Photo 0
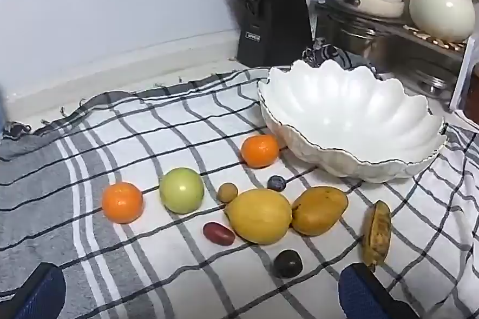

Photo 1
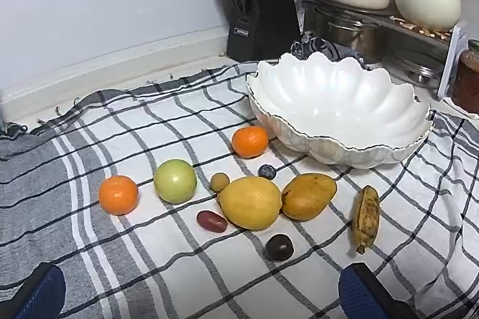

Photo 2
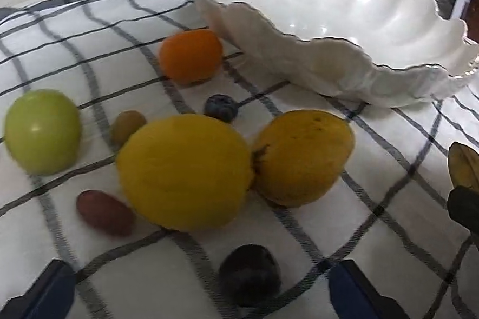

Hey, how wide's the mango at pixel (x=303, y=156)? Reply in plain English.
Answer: The mango at pixel (x=303, y=156) measures 1.9 inches across.
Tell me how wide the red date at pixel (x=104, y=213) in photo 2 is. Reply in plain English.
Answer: The breadth of the red date at pixel (x=104, y=213) in photo 2 is about 0.8 inches.
